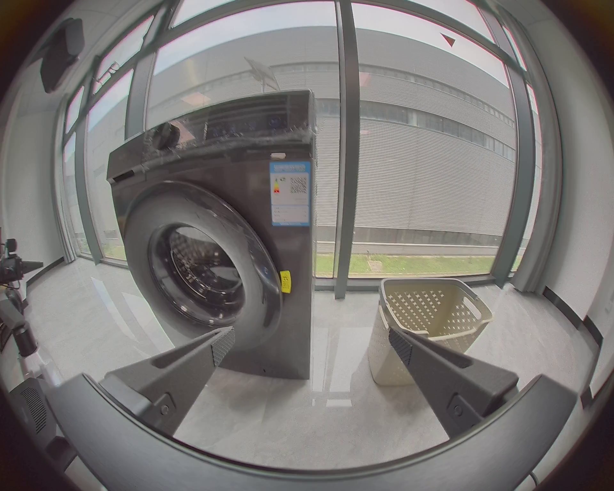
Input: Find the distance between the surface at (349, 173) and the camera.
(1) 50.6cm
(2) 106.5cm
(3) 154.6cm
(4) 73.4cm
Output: 4
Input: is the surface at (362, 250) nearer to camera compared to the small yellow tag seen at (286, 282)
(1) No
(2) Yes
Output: 1
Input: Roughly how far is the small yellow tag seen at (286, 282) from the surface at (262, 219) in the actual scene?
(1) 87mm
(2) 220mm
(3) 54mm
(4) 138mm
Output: 4
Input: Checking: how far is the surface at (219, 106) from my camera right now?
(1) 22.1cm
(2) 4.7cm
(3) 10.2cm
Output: 1
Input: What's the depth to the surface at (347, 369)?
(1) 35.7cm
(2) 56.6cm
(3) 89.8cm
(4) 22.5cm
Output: 2
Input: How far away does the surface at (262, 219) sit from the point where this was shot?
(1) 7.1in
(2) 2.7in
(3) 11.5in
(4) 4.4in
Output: 3
